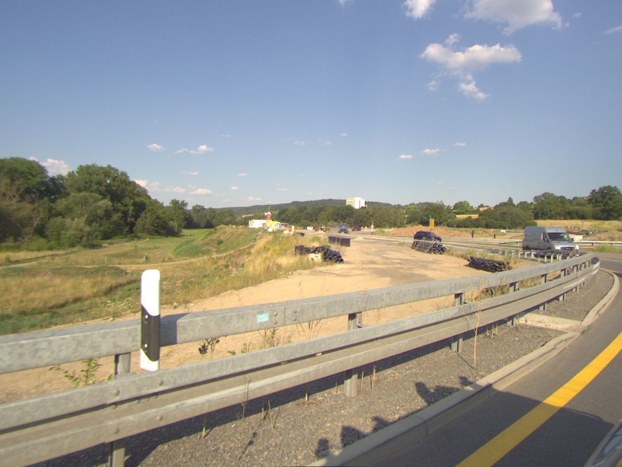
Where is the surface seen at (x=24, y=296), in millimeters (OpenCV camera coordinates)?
(-31777, 6760, 44022)

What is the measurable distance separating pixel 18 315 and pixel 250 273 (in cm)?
2198

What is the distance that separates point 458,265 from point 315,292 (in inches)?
807

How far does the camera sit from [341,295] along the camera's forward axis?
13.5 m

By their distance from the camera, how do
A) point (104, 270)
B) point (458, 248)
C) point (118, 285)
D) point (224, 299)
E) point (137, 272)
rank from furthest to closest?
point (137, 272)
point (104, 270)
point (118, 285)
point (458, 248)
point (224, 299)

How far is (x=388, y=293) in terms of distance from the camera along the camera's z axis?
14011 mm

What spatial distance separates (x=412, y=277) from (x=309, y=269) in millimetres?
7451

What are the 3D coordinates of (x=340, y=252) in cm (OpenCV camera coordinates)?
(288, 180, 3726)

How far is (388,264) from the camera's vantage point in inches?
1260

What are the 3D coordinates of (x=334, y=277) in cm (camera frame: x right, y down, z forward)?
(121, 216, 1979)

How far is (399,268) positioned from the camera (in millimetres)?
26902

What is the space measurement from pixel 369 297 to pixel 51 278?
6023 cm

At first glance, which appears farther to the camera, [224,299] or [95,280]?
[95,280]

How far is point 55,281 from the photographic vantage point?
2111 inches

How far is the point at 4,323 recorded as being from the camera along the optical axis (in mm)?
27339

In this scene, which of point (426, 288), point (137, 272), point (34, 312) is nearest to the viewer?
point (426, 288)

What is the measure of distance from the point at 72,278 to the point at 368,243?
43427mm

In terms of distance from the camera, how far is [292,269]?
26907 mm

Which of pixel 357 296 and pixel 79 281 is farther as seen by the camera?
pixel 79 281

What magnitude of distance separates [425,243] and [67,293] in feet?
140

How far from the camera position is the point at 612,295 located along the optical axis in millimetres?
8725

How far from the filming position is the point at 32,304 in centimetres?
4068

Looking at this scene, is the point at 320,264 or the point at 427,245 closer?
the point at 320,264
